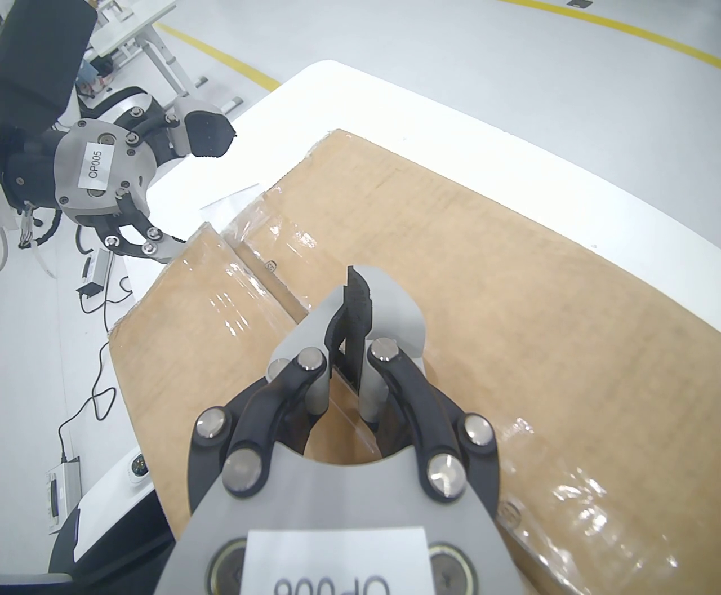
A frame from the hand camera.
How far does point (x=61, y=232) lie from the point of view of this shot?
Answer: 1.825 m.
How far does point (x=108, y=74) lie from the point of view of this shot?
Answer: 3.031 m.
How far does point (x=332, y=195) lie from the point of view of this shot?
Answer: 0.177 m.
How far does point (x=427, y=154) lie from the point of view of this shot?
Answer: 0.386 m.
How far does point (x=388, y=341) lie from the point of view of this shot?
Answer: 0.092 m.
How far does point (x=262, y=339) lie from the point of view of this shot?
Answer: 0.143 m.
